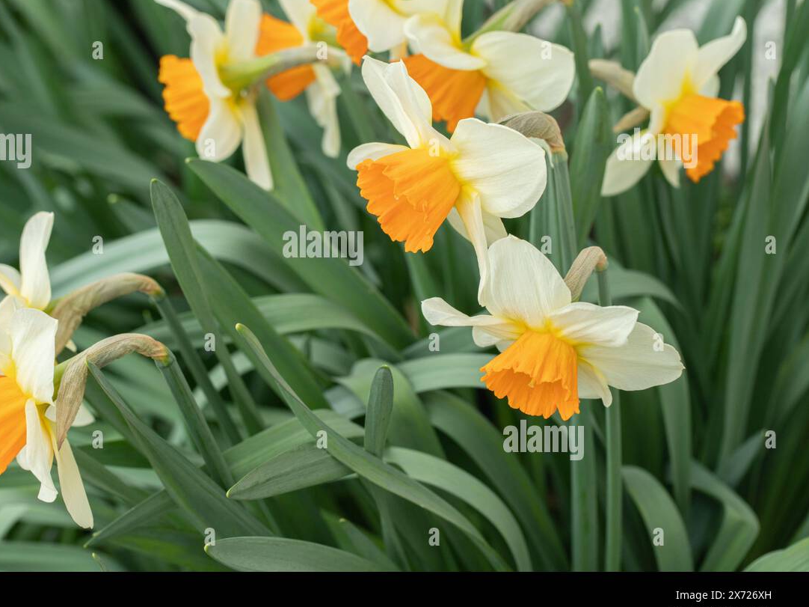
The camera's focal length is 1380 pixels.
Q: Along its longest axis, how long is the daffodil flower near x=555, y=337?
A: My estimate is 3.1 in.
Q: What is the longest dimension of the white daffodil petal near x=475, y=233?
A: 1.4 in, roughly.
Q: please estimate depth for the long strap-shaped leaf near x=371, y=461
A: About 18.0 in.
